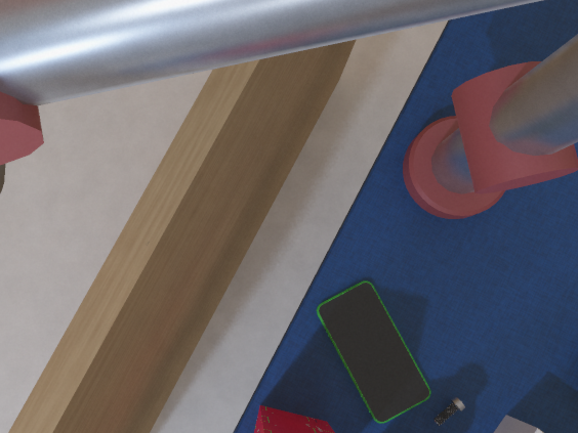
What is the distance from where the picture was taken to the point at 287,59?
1.528 feet

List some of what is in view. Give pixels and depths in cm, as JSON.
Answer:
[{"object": "bolt", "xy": [450, 410], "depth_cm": 68.8}, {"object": "phone", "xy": [373, 352], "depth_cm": 69.4}]

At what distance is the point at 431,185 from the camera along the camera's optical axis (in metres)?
0.696

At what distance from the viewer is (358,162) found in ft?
5.250

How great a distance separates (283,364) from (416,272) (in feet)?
0.583

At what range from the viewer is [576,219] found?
737 millimetres

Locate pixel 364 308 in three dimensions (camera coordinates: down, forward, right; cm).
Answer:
(10.0, 70.0, 8.1)

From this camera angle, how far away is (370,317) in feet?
2.292

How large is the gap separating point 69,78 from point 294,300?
1321 mm

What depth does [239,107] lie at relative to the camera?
36.8 cm

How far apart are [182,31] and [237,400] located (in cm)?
136.7

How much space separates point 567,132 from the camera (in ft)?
1.524

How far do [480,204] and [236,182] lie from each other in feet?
0.942

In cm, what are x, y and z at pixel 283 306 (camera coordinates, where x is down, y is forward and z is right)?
(21.6, 153.9, -1.4)

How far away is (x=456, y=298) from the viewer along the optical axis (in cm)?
71.6
